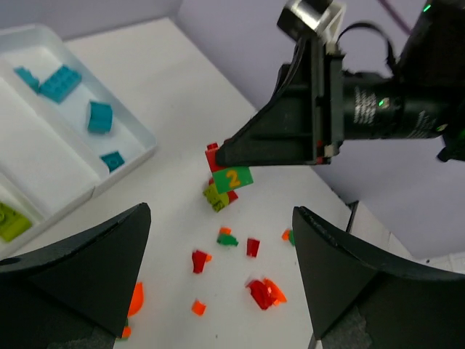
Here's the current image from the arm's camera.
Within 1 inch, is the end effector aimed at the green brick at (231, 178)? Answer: no
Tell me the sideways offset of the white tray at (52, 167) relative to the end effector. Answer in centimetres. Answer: left 25.1 centimetres
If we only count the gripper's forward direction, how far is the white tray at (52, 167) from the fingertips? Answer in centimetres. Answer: around 17.9 centimetres
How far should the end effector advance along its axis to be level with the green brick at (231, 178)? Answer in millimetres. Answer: around 77 millimetres
